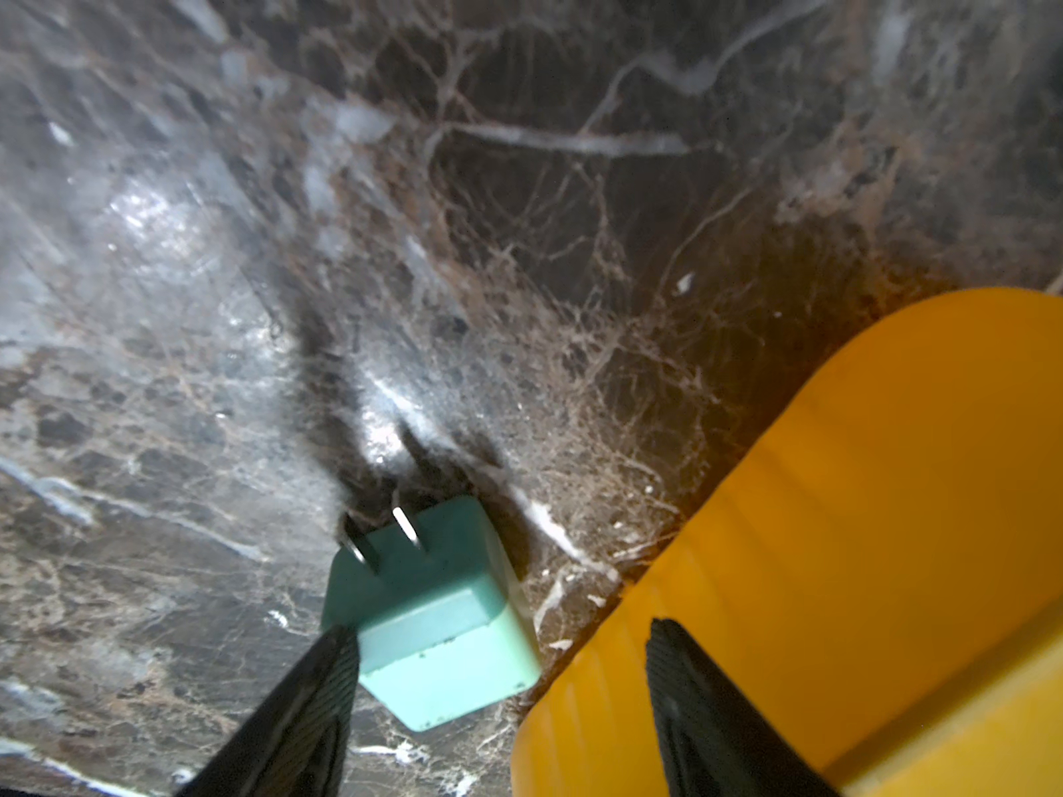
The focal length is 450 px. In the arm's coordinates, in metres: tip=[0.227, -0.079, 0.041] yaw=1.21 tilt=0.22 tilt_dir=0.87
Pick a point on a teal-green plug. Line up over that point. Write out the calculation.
Teal-green plug: at (428, 596)
Going straight down, the gripper lands at: (493, 621)
Gap right in the picture: about -0.014 m
Gap up in the picture: about 0.008 m
Picture right, in the arm's axes = (cos(yaw), sin(yaw)) = (cos(1.21), sin(1.21)) = (0.353, 0.936)
Picture up, in the arm's axes = (-sin(yaw), cos(yaw)) = (-0.936, 0.353)
Move = gap right * picture right + gap up * picture up = -0.014 * (0.353, 0.936) + 0.008 * (-0.936, 0.353) = (-0.012, -0.010) m
Target = tip + move = (0.227, -0.079) + (-0.012, -0.010) = (0.215, -0.089) m
Length of the move = sqrt((-0.012)^2 + (-0.010)^2) = 0.016 m
Already lined up (within 0.02 m)? 0.016 < 0.02, so yes
